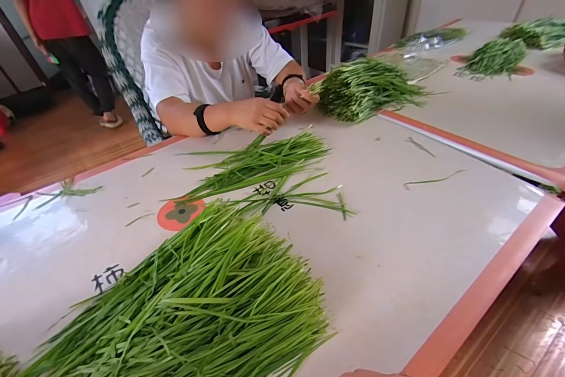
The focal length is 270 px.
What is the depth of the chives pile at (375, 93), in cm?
77.7
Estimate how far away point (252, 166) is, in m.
0.620
